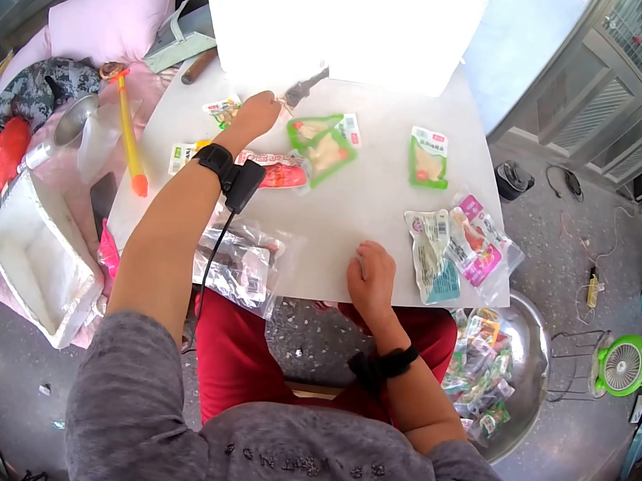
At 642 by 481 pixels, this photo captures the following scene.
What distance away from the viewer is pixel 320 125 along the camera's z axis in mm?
515

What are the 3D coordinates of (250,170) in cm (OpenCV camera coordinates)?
(-9.4, -9.1, 35.1)

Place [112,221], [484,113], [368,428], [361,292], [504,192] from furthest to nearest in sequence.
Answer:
[484,113]
[504,192]
[112,221]
[361,292]
[368,428]

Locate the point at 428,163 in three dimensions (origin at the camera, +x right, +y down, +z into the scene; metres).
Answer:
(0.214, -0.151, 0.506)

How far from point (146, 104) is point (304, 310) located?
0.769 metres

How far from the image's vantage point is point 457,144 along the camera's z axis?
0.528 metres

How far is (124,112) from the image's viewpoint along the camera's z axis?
1.682 ft

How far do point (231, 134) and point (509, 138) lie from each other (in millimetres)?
1359

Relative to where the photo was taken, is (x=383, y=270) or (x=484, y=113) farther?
(x=484, y=113)

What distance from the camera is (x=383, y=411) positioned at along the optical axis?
14.87 inches

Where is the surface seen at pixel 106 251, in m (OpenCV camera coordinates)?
(-0.404, 0.025, 0.408)

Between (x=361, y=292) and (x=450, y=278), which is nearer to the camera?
(x=361, y=292)

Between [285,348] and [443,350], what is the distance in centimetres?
52.1

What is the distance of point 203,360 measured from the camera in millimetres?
410

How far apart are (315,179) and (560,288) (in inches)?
52.64

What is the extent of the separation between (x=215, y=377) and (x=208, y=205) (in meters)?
0.281

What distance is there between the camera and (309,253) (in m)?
0.445

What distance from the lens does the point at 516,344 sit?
2.766 feet

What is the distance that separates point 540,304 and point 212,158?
1.389m

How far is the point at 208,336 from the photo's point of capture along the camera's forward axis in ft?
1.374

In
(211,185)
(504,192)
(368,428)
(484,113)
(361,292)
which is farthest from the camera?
(484,113)

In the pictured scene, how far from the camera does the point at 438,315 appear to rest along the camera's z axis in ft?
1.672

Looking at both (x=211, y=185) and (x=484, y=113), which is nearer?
(x=211, y=185)
